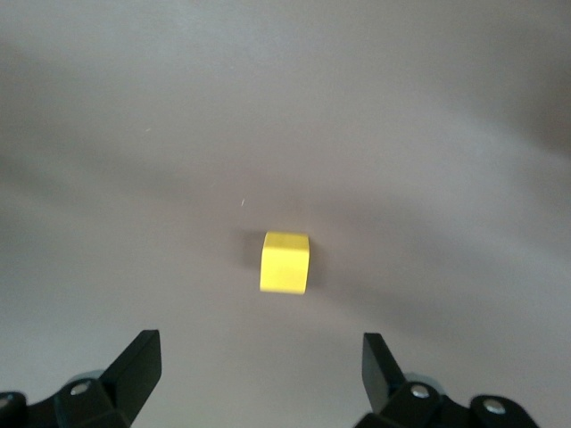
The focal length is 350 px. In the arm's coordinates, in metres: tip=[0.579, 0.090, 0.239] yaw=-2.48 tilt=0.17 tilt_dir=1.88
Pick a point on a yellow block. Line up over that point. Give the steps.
Yellow block: pixel (286, 250)
Where the gripper would land: (288, 209)
Error right in the picture ~ 0.000 m
Error up in the picture ~ -0.031 m
Picture right, in the arm's axes = (cos(yaw), sin(yaw)) = (cos(-2.48), sin(-2.48)) = (-0.789, -0.614)
Picture up, in the arm's axes = (-sin(yaw), cos(yaw)) = (0.614, -0.789)
Move = error right * picture right + error up * picture up = 0.000 * (-0.789, -0.614) + (-0.031) * (0.614, -0.789) = (-0.019, 0.024) m
New position = tip + move = (0.579, 0.090) + (-0.019, 0.024) = (0.560, 0.114) m
Distance to move = sqrt((-0.019)**2 + 0.024**2) = 0.031 m
Lined up to begin with (within 0.02 m)? 0.031 >= 0.02, so no
